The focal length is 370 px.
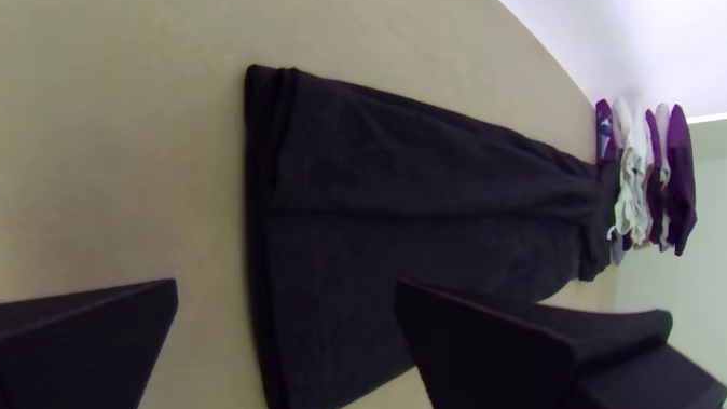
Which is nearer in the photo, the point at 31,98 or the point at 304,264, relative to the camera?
the point at 31,98

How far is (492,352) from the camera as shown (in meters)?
0.07

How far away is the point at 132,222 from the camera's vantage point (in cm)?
12.8

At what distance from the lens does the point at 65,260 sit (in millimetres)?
108

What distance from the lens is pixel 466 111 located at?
29.2 centimetres

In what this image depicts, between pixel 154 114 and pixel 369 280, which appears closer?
pixel 154 114

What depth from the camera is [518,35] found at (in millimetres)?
404

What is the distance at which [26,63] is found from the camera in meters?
0.10

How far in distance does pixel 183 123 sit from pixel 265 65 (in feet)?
0.18

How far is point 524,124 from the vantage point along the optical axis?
1.236 feet

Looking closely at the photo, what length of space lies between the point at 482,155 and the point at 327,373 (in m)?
0.20

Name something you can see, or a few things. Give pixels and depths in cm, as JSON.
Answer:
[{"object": "black t-shirt", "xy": [376, 155], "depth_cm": 21.0}]

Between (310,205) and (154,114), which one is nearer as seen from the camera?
(154,114)

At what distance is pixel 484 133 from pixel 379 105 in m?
0.12

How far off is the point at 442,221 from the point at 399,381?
112mm

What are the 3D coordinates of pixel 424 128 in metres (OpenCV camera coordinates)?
(0.041, -0.049, 0.242)

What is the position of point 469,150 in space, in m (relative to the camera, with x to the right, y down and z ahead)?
(0.083, -0.040, 0.278)

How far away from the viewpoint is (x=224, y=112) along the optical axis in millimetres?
158
